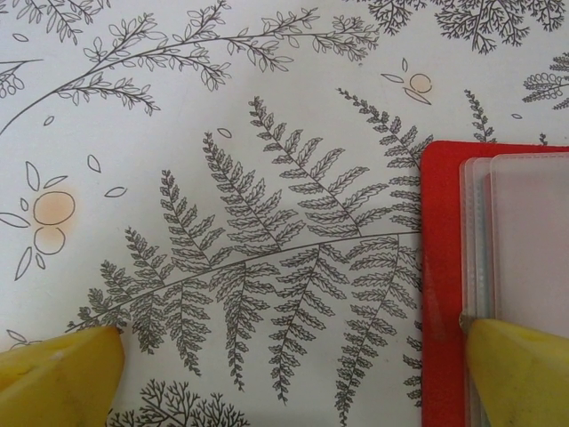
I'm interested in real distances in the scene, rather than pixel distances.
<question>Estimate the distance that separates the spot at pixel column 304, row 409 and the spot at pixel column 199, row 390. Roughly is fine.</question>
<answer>approx. 30mm</answer>
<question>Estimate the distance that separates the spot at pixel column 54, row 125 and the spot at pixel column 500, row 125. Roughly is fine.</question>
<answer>approx. 148mm</answer>
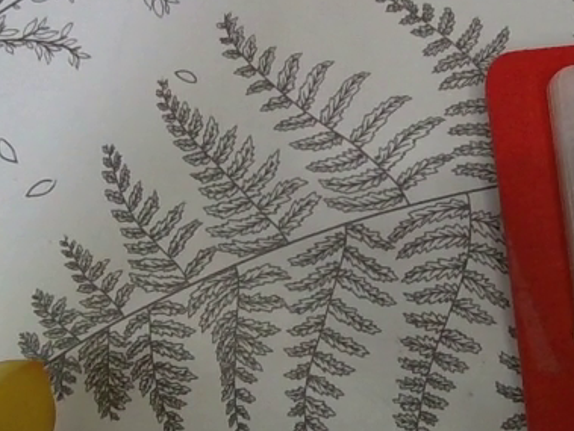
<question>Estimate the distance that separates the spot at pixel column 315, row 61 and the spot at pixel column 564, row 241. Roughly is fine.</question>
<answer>approx. 60mm</answer>
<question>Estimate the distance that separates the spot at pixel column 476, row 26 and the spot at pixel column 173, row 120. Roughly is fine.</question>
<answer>approx. 66mm</answer>
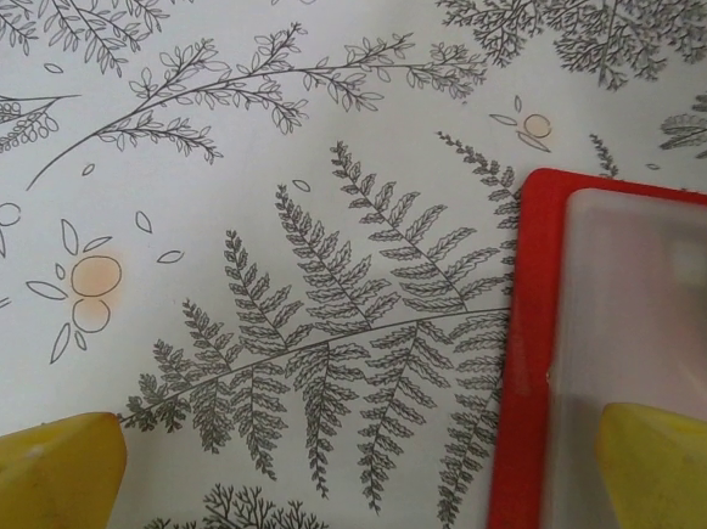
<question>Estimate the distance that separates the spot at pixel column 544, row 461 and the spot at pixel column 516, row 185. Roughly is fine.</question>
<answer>approx. 70mm</answer>
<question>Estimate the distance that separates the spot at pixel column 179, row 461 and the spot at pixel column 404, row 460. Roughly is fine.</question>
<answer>approx. 54mm</answer>
